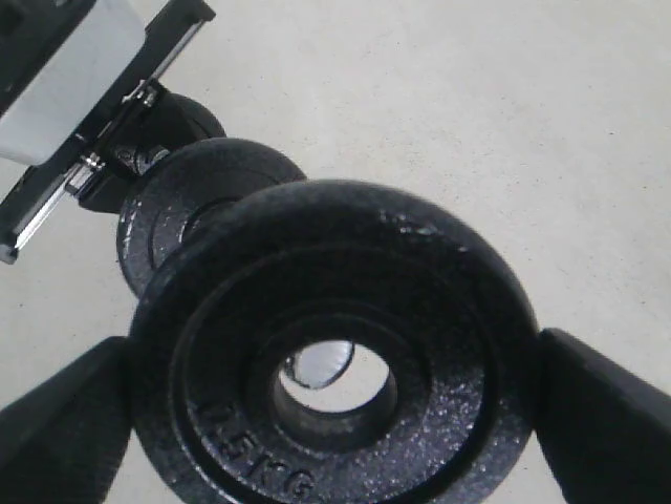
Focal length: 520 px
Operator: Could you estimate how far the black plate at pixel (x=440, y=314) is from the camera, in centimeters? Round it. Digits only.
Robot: 10
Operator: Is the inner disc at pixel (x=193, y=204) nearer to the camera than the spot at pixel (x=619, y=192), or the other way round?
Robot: inner disc at pixel (x=193, y=204)
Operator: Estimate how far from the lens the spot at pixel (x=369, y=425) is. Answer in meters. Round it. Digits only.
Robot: 0.08
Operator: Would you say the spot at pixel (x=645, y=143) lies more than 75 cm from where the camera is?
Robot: no
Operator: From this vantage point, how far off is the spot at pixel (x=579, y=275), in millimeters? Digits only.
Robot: 336
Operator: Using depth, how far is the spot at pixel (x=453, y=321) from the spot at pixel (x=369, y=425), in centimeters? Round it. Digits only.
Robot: 3
